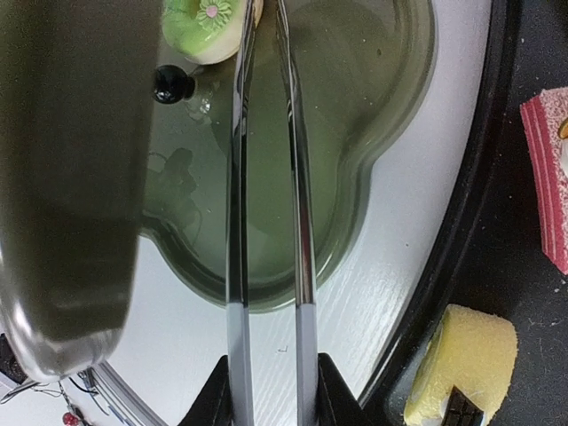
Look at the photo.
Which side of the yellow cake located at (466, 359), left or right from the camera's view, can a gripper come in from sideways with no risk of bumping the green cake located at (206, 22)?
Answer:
right
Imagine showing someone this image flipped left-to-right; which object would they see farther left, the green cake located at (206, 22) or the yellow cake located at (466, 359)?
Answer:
the yellow cake
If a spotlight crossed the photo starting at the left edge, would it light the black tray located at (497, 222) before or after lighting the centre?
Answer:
after
